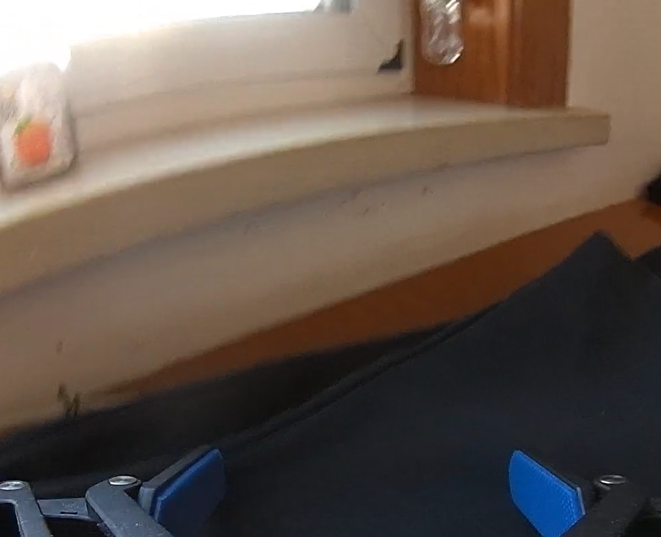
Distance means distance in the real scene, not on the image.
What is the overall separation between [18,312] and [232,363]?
0.391ft

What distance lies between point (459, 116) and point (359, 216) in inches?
3.66

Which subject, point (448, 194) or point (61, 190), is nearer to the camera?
point (61, 190)

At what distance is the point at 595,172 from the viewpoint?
1.554ft

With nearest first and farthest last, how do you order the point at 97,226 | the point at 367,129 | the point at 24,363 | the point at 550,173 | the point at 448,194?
the point at 97,226 < the point at 24,363 < the point at 367,129 < the point at 448,194 < the point at 550,173

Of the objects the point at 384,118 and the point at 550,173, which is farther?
the point at 550,173

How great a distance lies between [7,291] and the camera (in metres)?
0.169

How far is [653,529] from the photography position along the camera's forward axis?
2.82 inches

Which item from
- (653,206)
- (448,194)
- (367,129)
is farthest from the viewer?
(653,206)

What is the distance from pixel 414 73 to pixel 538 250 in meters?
0.188

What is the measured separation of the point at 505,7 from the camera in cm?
32.6

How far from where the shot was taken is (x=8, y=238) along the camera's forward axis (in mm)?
164

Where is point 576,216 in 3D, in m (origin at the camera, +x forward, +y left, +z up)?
(0.475, -0.249, 0.058)

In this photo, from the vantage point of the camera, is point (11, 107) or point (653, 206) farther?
point (653, 206)

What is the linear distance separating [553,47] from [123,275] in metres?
0.349

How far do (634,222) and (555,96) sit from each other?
19.2 centimetres

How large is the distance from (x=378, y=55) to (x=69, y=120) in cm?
26.3

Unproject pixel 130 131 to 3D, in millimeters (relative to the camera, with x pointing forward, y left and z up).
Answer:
(303, 129, 90)

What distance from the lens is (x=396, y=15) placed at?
1.279 ft

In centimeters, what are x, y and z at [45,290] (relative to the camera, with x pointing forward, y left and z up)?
(21.6, 13.7, -0.7)

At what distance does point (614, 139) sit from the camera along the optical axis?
1.569ft

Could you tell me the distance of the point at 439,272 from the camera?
363mm

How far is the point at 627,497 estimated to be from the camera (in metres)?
0.077
